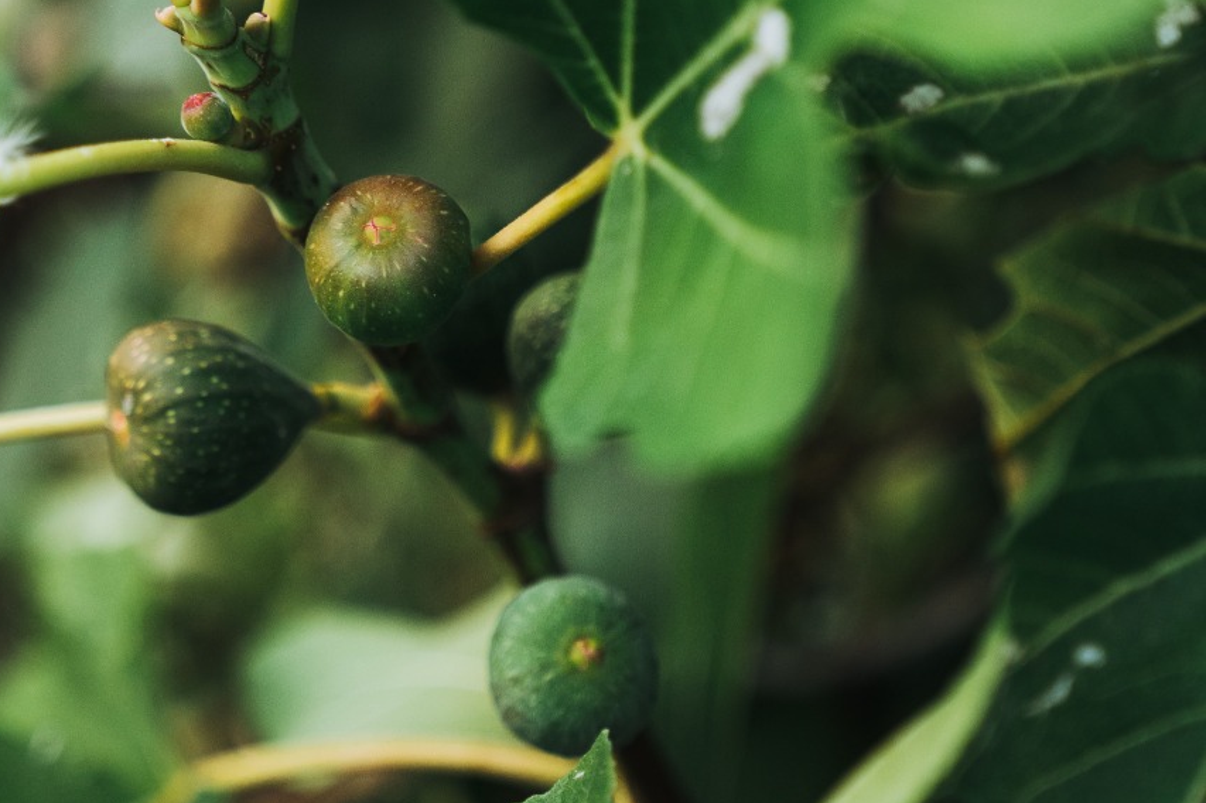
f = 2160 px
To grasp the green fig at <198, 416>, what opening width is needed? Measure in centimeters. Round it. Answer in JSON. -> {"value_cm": 3}
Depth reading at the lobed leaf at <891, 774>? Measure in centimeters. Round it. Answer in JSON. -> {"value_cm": 40}
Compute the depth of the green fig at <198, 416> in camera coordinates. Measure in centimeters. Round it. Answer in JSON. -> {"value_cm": 33}
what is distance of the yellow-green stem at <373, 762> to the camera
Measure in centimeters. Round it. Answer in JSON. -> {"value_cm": 43}
